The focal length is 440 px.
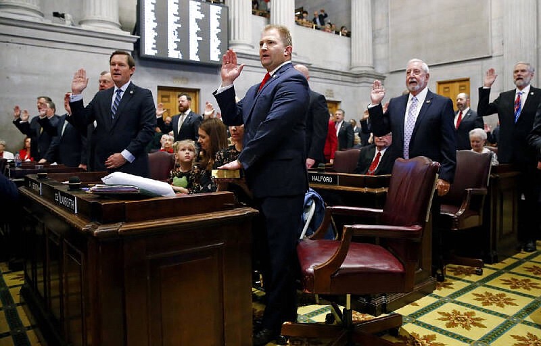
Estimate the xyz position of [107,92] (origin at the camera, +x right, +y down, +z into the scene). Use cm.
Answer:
(-121, -60, 328)

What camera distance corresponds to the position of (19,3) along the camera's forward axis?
6855mm

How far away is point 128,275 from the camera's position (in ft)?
5.17

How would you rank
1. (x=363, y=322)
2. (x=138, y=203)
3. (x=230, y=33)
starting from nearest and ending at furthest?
1. (x=138, y=203)
2. (x=363, y=322)
3. (x=230, y=33)

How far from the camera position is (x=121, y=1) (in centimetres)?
834

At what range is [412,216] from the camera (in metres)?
2.11

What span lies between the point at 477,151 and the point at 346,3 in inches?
401

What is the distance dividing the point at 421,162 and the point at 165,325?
141 cm

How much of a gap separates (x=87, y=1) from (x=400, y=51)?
28.1 feet

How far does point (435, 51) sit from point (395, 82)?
1.38 metres

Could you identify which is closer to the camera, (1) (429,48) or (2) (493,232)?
(2) (493,232)

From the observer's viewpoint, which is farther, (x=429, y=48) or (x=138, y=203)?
(x=429, y=48)

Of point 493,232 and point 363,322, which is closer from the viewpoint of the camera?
point 363,322

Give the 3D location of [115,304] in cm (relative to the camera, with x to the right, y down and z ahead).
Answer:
(-55, 46, 156)

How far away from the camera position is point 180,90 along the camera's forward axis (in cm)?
920

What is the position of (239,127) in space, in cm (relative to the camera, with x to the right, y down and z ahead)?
(-23, -33, 315)

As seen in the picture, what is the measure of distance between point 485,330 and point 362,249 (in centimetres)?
95

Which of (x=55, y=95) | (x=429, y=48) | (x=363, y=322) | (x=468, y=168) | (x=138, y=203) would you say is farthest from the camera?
(x=429, y=48)

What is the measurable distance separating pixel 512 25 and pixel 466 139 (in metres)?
5.94

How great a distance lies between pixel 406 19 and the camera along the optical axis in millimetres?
12477

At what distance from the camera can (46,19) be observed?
7.39 m

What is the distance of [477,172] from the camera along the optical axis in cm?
373

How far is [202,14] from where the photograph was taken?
9.01 metres
